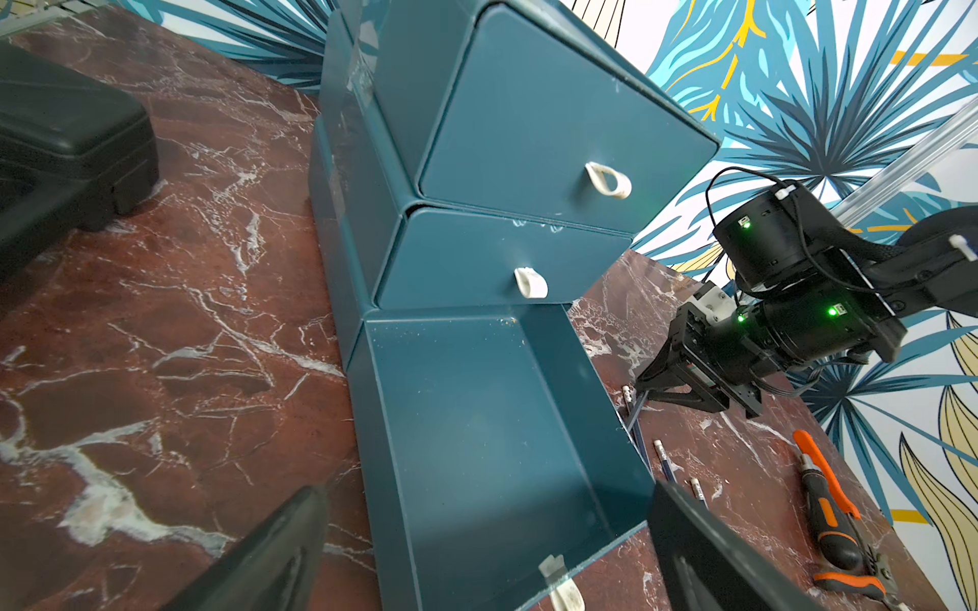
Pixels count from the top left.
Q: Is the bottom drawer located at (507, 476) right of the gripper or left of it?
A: Right.
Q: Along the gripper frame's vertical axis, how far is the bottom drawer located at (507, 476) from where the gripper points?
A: 13.7 cm down.
